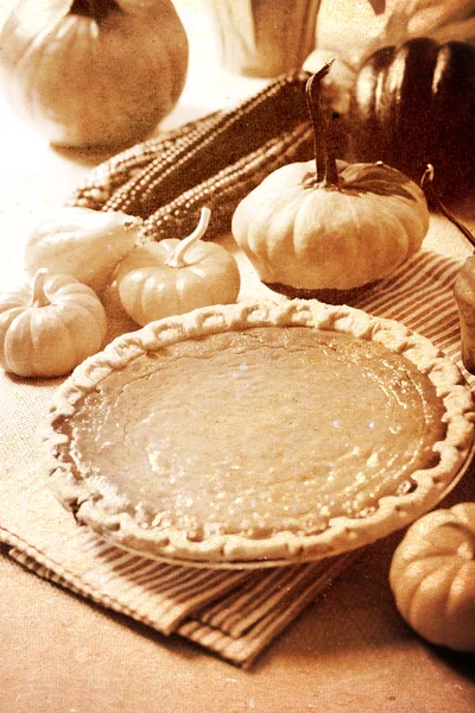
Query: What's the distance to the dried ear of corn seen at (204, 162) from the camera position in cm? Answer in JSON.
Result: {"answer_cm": 94.9}
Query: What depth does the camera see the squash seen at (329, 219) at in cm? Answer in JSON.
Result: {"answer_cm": 83.0}
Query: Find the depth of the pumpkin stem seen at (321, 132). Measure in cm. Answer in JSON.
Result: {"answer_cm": 82.4}
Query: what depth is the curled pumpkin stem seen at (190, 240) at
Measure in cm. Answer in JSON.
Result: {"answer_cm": 84.5}
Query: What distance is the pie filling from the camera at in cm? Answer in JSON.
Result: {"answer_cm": 69.5}
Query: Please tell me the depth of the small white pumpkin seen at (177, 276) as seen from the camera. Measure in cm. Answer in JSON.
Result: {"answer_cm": 84.0}
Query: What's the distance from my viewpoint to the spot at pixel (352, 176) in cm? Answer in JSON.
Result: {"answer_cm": 86.0}
